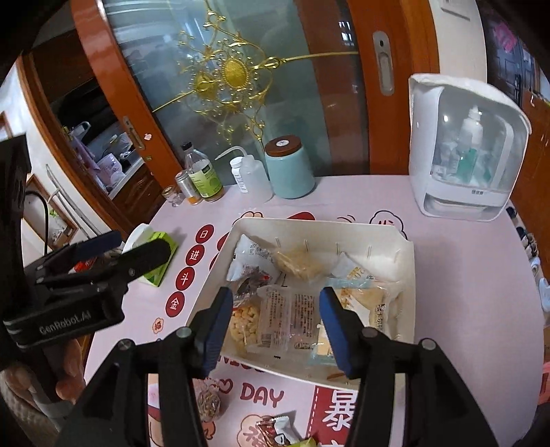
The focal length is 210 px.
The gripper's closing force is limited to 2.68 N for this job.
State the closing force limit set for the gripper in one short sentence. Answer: The closing force limit is 2.68 N.
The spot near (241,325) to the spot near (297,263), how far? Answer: 142 mm.
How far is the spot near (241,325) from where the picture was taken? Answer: 322 mm.
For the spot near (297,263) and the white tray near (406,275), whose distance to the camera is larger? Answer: The spot near (297,263).
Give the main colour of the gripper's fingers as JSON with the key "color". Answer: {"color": "black"}
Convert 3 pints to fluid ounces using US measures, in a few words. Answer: 48 US fluid ounces
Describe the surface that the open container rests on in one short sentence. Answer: It rests on a pale pinkish tabletop with red printed patterns.
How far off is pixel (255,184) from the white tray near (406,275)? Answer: 397 mm.
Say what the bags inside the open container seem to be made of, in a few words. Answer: Clear, thin plastic
